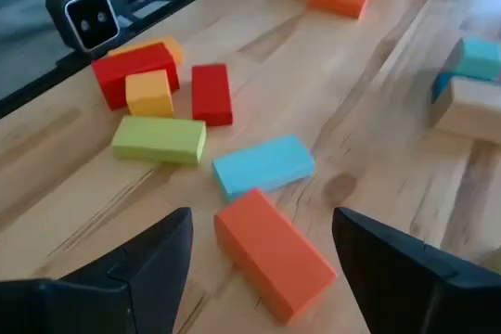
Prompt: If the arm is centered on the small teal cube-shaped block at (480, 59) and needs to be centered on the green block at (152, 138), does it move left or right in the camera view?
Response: left

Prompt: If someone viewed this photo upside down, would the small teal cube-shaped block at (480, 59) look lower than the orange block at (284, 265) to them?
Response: yes

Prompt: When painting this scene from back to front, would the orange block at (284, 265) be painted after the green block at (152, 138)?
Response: yes

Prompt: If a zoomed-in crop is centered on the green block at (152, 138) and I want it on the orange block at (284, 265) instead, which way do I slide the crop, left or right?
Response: right

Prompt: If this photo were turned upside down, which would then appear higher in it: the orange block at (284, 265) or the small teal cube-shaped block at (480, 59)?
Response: the orange block

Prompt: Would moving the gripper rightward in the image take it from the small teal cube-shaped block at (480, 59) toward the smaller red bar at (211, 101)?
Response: no

